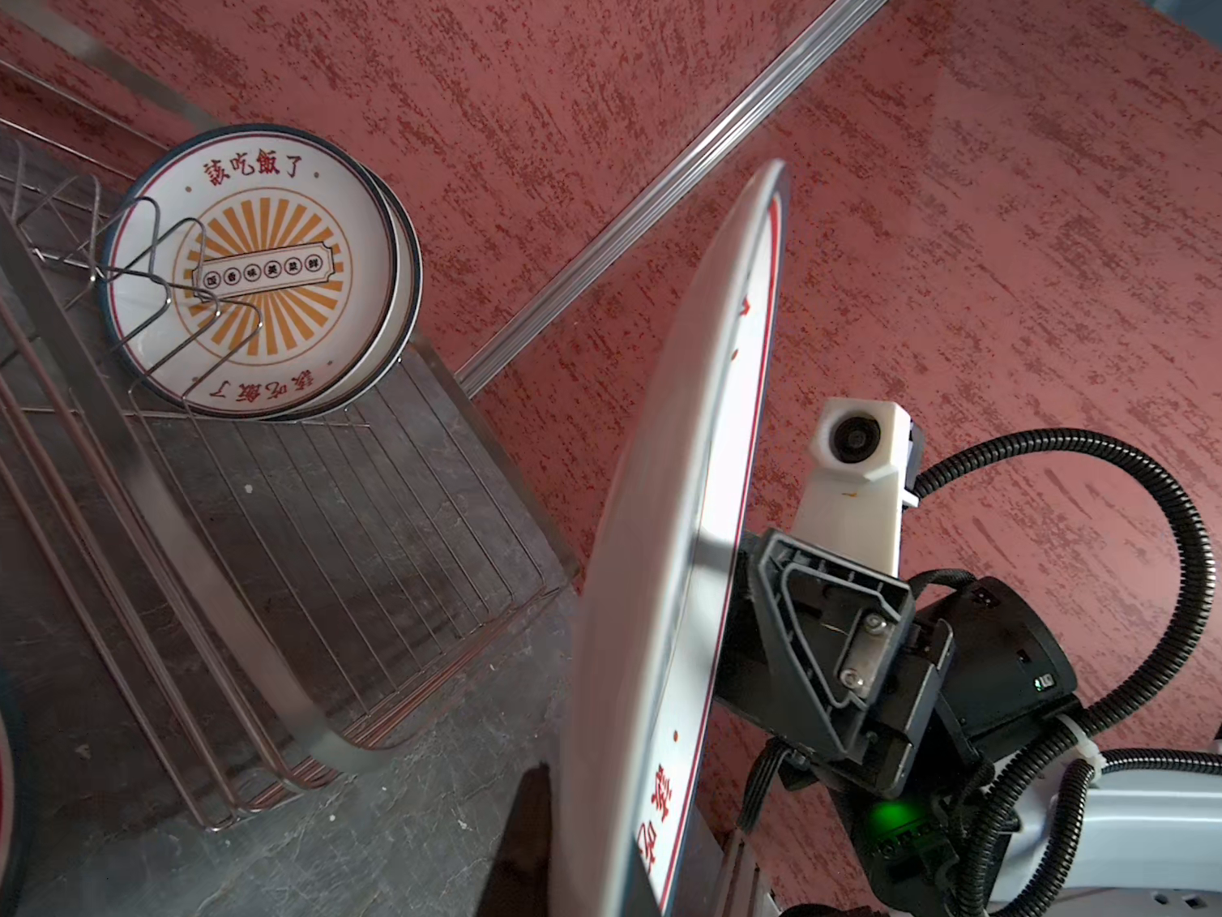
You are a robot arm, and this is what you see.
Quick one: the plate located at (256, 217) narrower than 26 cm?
yep

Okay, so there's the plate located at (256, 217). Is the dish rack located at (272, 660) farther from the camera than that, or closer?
closer

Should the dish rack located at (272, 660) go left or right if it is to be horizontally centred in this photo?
right

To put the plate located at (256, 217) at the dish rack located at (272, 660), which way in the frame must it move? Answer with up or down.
down

